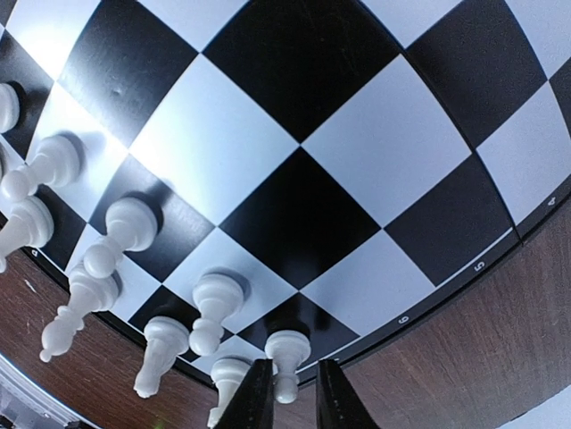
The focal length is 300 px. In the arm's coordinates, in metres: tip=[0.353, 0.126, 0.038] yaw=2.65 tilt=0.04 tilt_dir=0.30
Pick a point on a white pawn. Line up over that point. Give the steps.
White pawn: at (129, 219)
Spot straight below the gripper: (294, 375)
Gap right in the picture ≈ -0.043 m
Gap up in the picture ≈ 0.057 m
Picture right, in the arm's axes = (cos(yaw), sin(yaw)) = (cos(2.65), sin(2.65)) = (-0.882, 0.472)
Picture up, in the arm's axes = (-sin(yaw), cos(yaw)) = (-0.472, -0.882)
Move = gap right × picture right + gap up × picture up = -0.043 × (-0.882, 0.472) + 0.057 × (-0.472, -0.882) = (0.011, -0.071) m
New position = tip + move = (0.353, 0.126) + (0.011, -0.071) = (0.364, 0.055) m
Length of the move = √(0.011² + (-0.071)²) = 0.072 m
Already lined up (within 0.02 m)? 0.072 ≥ 0.02, so no
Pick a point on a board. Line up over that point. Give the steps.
Board: at (343, 155)
Spot straight below the gripper: (294, 375)
Gap right in the picture ≈ 0.012 m
Gap up in the picture ≈ 0.070 m
Picture right, in the arm's axes = (cos(yaw), sin(yaw)) = (cos(2.65), sin(2.65)) = (-0.882, 0.472)
Picture up, in the arm's axes = (-sin(yaw), cos(yaw)) = (-0.472, -0.882)
Move = gap right × picture right + gap up × picture up = 0.012 × (-0.882, 0.472) + 0.070 × (-0.472, -0.882) = (-0.044, -0.056) m
New position = tip + move = (0.353, 0.126) + (-0.044, -0.056) = (0.309, 0.070) m
Length of the move = √((-0.044)² + (-0.056)²) = 0.071 m
Already lined up (within 0.02 m)? 0.071 ≥ 0.02, so no
